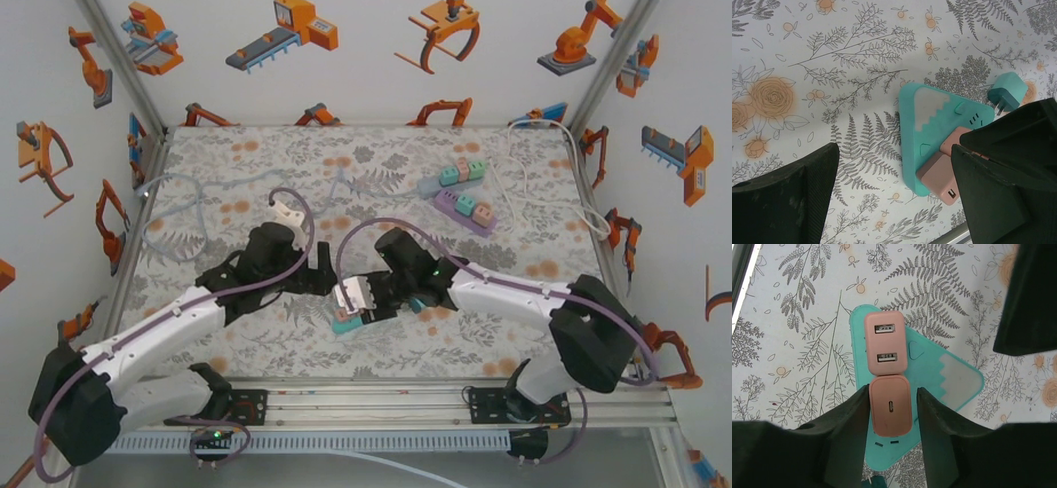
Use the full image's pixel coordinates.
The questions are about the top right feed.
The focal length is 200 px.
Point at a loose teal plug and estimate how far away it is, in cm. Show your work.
Position in the image: (1006, 91)
Edge pixels: (994, 104), (1022, 79)
Apparent size = √((1022 - 994)² + (104 - 79)²) = 38 px
Real size ≈ 5.1 cm
Distance = focal length · real size / apparent size = 200 · 5.1 / 38 = 26.8 cm
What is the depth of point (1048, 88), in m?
0.338
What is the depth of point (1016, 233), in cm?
6.9
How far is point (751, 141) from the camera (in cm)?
20.9
